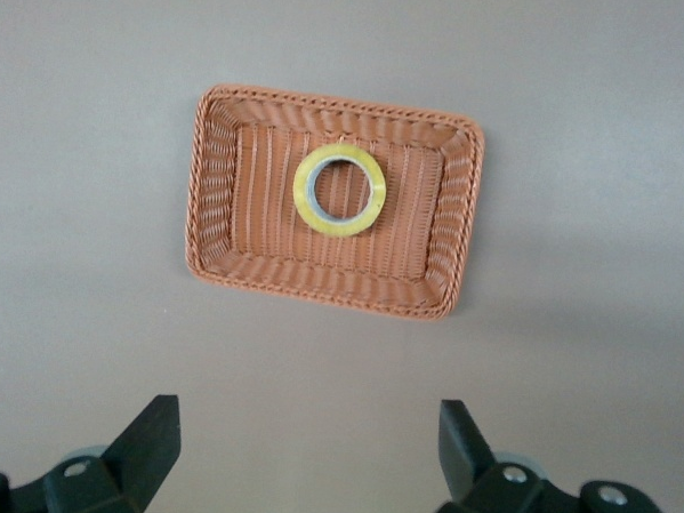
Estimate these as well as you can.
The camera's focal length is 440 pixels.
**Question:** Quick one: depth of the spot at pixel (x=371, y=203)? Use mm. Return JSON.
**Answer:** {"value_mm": 543}

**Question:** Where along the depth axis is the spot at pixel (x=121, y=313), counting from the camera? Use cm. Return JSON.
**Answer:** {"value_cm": 65}

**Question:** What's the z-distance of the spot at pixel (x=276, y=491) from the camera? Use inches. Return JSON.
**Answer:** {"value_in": 26}

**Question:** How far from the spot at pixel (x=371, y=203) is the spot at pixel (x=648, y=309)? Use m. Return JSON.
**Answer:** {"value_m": 0.39}

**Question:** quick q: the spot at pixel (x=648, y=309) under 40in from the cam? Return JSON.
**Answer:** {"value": true}

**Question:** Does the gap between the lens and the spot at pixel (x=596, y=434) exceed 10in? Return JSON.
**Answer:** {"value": true}

